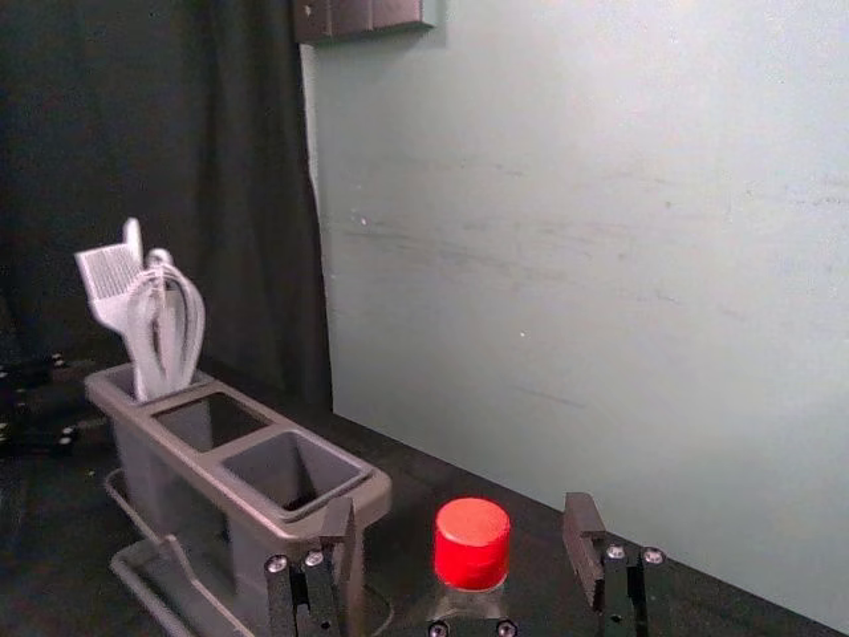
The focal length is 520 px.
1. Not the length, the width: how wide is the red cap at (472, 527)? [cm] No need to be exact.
3
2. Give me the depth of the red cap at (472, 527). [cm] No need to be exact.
20
